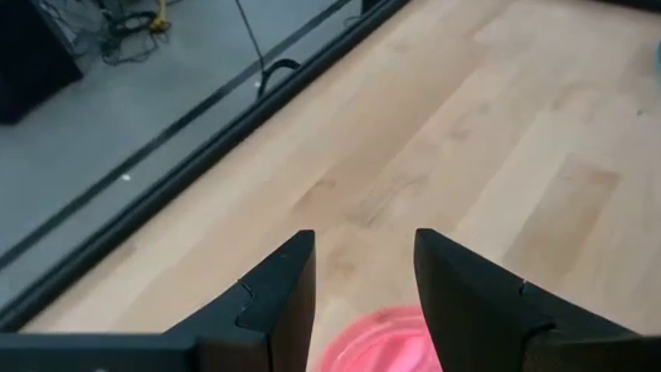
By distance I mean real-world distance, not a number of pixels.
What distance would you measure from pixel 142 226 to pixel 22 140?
6.624ft

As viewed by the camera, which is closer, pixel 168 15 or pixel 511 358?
pixel 511 358

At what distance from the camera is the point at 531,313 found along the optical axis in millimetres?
63

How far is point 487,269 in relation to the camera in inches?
3.14

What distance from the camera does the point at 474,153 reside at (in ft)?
1.38

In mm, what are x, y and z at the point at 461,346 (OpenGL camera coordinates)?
(25, -30, -78)

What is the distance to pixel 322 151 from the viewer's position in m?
0.45

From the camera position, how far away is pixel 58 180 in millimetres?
1732

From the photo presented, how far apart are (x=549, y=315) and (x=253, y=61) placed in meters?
2.15

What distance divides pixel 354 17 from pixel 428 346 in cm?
214.3

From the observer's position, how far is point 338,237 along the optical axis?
382 mm

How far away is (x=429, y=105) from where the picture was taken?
18.59 inches

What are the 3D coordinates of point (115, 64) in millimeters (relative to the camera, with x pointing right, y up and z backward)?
(-1204, 675, -2235)

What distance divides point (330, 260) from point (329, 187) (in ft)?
0.27

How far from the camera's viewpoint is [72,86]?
7.105 ft

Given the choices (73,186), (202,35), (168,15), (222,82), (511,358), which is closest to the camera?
(511,358)

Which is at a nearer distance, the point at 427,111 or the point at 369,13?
the point at 427,111

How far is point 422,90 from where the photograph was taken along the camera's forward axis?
48.9 centimetres

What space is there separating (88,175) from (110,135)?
0.24 meters

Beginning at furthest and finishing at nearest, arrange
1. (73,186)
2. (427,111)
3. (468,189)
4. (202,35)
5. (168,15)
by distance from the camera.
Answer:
(168,15), (202,35), (73,186), (427,111), (468,189)

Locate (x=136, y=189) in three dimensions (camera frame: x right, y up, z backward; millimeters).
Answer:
(-783, -15, -1627)

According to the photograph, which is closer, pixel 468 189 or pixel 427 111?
pixel 468 189

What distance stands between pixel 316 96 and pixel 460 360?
45.5cm
